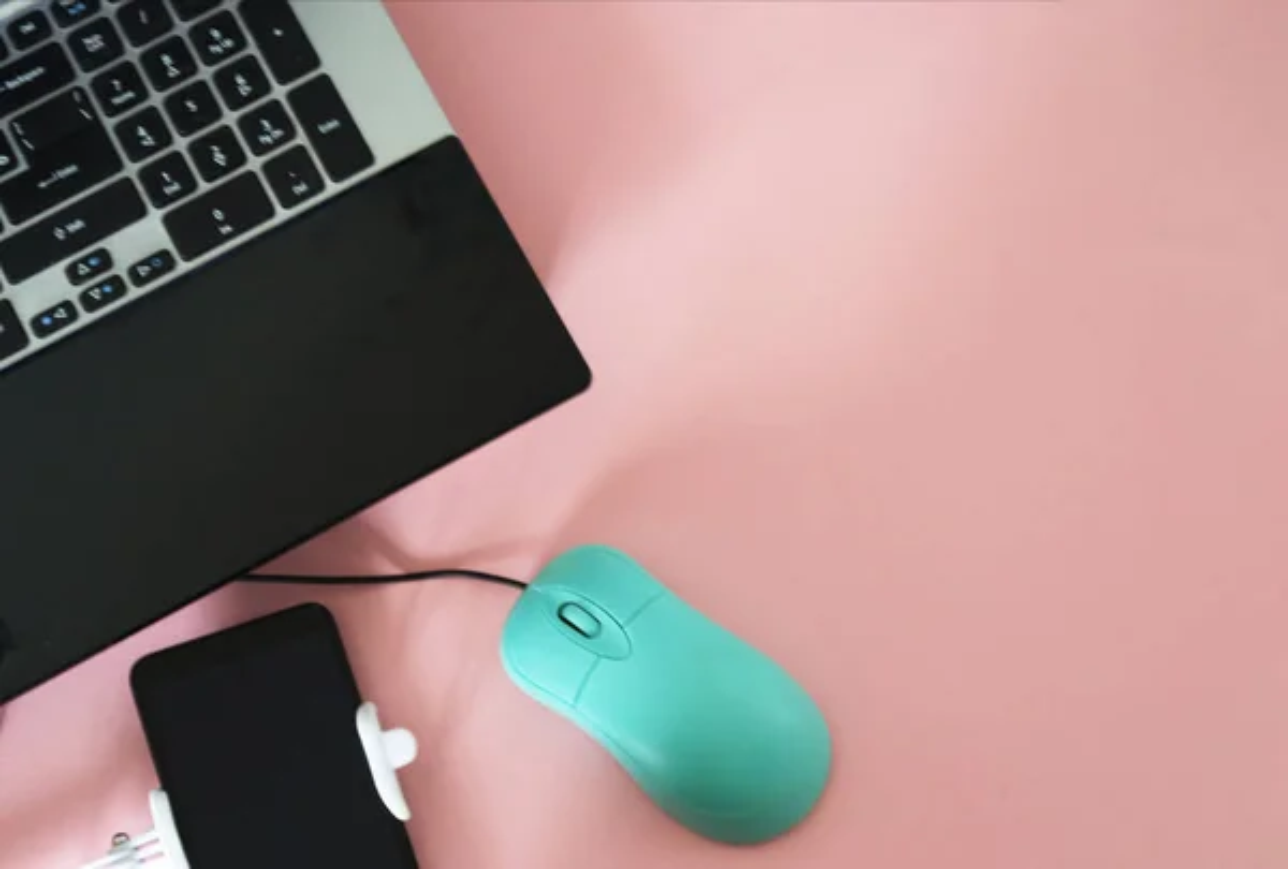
Tell me the distance from the viewpoint to the black keyboard key located at (x=220, y=215). Use millimetres. Return JSON. -> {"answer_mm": 584}
the depth at the teal computer mouse located at (x=668, y=698) in millimetres? Return JSON. -> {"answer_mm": 580}
Determine the distance from the black keyboard key located at (x=220, y=215) to the mouse left button located at (x=544, y=653). Use millimetres. Return JSON. -> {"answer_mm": 164}
How far apart are the teal computer mouse located at (x=668, y=698) and the black mouse cable located at (x=383, y=578) in real space, point to point in millimetres? Return JSON. -> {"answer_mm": 100}
Next, the distance between the surface at (x=1035, y=408) and the surface at (x=992, y=468). Use millimetres. Return JSON. -> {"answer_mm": 24}
From where this photo was taken, how far away is the surface at (x=997, y=415) in millimetres? Return JSON. -> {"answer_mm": 613}
